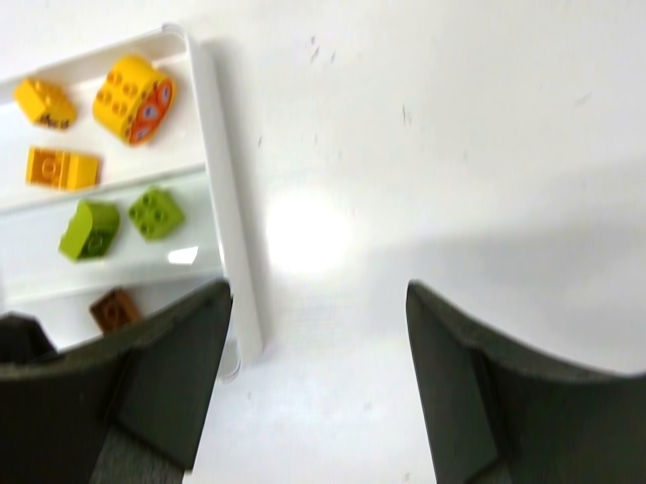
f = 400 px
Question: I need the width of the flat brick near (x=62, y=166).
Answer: Approximately 0.031 m

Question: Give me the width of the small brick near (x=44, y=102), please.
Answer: Approximately 0.039 m

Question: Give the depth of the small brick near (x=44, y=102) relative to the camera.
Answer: Approximately 0.316 m

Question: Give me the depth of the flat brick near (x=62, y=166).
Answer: Approximately 0.324 m

